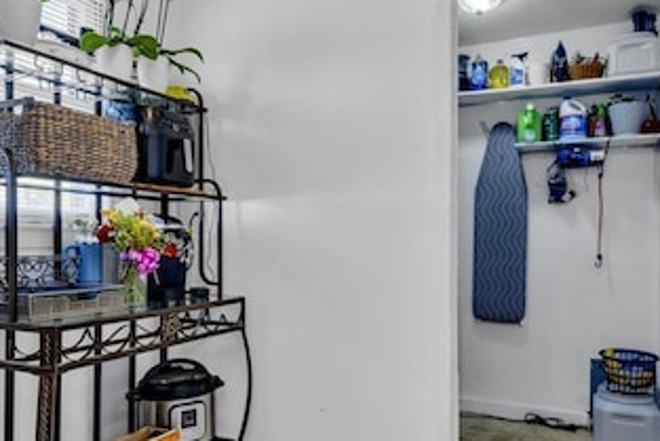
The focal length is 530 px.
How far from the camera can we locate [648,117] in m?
2.90

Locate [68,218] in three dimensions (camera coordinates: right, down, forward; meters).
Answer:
(-1.04, 0.00, 2.23)

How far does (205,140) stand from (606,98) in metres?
2.39

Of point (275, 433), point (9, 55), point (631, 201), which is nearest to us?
point (9, 55)

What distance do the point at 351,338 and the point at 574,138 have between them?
1890mm

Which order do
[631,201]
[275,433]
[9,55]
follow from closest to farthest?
[9,55] → [275,433] → [631,201]

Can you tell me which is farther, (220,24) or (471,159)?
(471,159)

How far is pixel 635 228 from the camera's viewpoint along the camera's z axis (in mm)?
3091

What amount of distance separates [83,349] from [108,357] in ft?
0.30

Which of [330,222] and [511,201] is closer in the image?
[330,222]

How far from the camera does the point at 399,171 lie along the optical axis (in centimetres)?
210

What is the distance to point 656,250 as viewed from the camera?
303 cm

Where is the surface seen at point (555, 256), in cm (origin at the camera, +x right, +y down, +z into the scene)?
(149, 24, 332)

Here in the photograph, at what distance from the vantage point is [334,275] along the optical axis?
2.22 m

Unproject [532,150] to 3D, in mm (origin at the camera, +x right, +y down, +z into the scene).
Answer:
(1349, -452, 3392)

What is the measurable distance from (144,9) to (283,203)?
1.11 metres

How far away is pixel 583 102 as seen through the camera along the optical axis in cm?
318

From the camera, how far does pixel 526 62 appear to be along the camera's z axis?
3.28 meters

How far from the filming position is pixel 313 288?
7.43 feet

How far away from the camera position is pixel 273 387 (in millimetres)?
2336

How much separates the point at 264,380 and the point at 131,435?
0.57 m

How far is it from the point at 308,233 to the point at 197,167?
2.07 feet

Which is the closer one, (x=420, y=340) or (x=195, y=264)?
(x=420, y=340)
